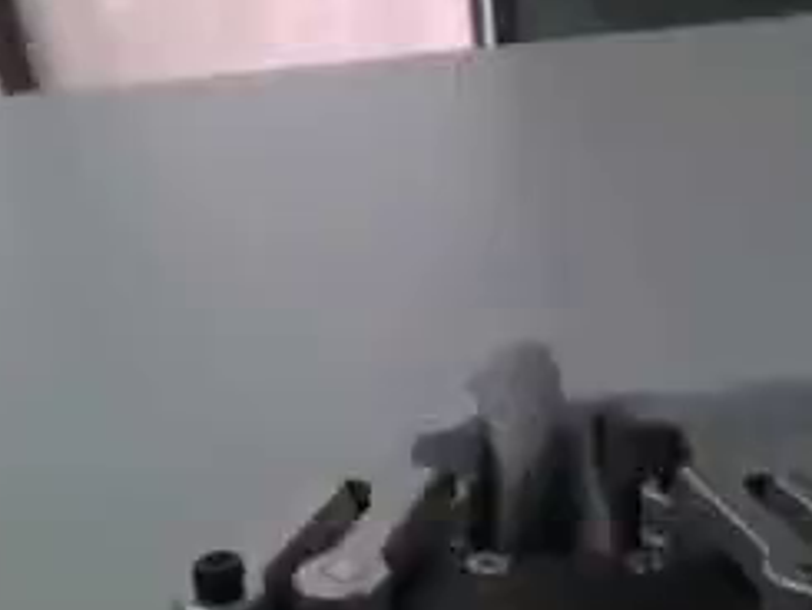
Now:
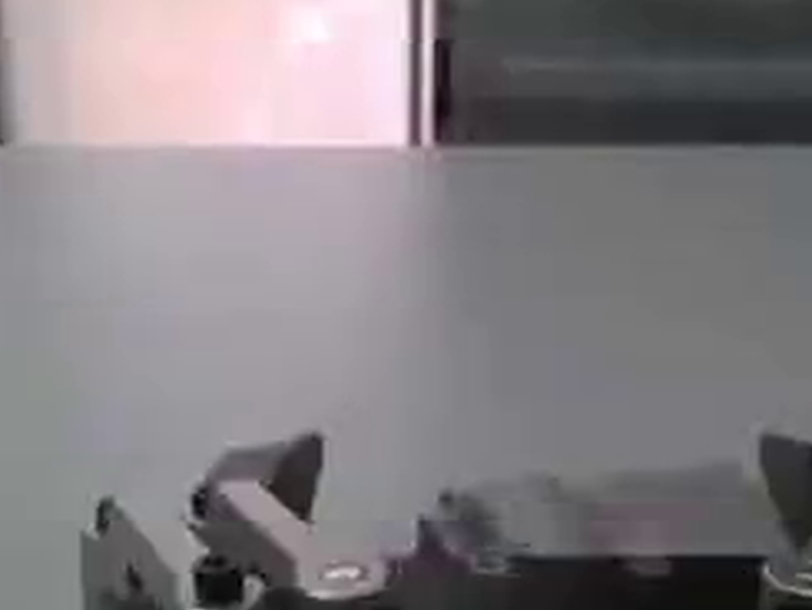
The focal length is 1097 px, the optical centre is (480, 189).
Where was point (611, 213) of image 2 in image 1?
[774, 163]
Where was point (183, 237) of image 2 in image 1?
[87, 285]
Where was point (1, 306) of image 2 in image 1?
out of view
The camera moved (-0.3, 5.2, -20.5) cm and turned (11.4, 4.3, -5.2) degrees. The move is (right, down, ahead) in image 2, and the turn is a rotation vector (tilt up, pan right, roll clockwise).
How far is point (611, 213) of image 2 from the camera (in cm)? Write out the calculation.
Same point in image 1: (774, 163)
Lens distortion: small
Corrected for the turn = (774, 163) rotated by (-11.4, -4.3, 5.2) degrees = (683, 405)
Disparity in y = 405 - 213 = 192 px
Pixels from centre = 405 - 189 = 216 px
Depth = (focal length * move down - pixels from centre * move ahead) / disparity = (1097 * 5.2 - 216 * (-20.5)) / 192 = (5704.4 - (-4428)) / 192 = 10132.4 / 192 = 52.8 cm
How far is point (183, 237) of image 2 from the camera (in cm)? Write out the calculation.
Same point in image 1: (87, 285)
Lens distortion: small
Corrected for the turn = (87, 285) rotated by (-11.4, -4.3, 5.2) degrees = (-43, 475)
Disparity in y = 475 - 237 = 238 px
Pixels from centre = 475 - 189 = 286 px
Depth = (focal length * move down - pixels from centre * move ahead) / disparity = (1097 * 5.2 - 286 * (-20.5)) / 238 = (5704.4 - (-5863)) / 238 = 11567.4 / 238 = 48.6 cm
